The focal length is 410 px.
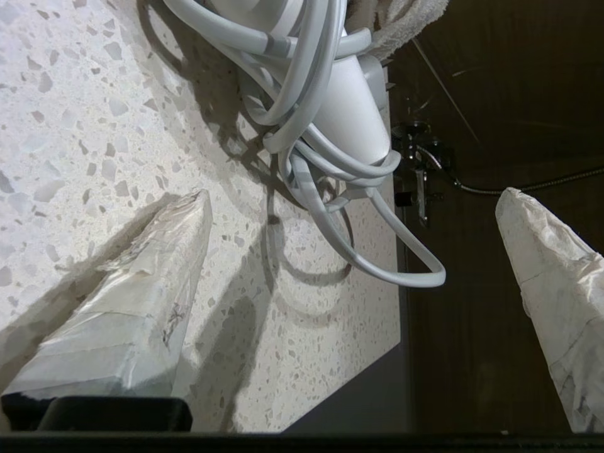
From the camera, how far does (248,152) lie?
16.8cm

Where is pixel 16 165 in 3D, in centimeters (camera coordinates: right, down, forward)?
(-6.2, -1.3, 9.1)

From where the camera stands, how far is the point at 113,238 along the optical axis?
110 mm

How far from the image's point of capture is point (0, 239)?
0.087 metres

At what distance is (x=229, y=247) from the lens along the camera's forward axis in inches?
6.04

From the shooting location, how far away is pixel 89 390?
6.5 cm

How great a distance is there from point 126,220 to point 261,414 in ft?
0.324

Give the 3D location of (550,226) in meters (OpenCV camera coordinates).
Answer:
(0.061, 0.000, 0.096)

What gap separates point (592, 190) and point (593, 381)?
1.035m

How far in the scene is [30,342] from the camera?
0.299ft

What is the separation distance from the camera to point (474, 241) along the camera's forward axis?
1050mm

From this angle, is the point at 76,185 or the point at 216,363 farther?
the point at 216,363

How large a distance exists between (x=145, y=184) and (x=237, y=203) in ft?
0.146

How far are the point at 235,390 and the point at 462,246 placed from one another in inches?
40.36

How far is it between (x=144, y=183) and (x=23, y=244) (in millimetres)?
36

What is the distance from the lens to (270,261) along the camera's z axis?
178mm

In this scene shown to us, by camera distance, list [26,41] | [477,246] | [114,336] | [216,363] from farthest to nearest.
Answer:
[477,246] → [216,363] → [26,41] → [114,336]

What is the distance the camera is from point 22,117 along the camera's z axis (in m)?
0.092

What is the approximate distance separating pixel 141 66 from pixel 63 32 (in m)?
0.023

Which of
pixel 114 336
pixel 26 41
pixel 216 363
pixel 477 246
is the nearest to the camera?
pixel 114 336

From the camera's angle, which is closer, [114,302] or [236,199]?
[114,302]

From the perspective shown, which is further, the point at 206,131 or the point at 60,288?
the point at 206,131

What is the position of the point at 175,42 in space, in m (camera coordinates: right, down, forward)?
(-0.041, -0.060, 0.135)
